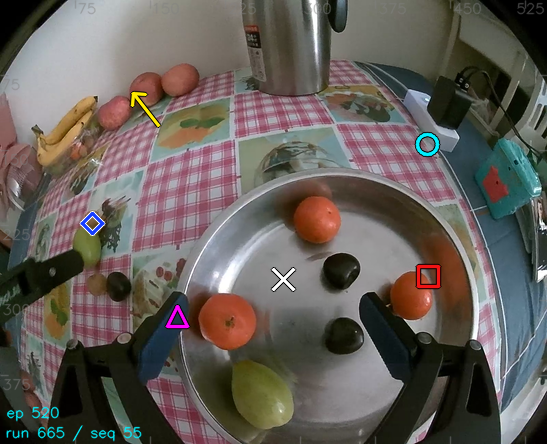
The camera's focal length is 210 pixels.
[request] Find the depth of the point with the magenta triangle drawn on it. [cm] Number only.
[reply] 9.2
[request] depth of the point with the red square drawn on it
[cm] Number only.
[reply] 14.1
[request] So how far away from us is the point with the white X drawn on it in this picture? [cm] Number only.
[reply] 16.1
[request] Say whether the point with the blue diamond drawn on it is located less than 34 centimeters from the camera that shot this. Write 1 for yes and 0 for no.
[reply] 1
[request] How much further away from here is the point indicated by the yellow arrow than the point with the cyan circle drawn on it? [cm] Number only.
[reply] 6.9
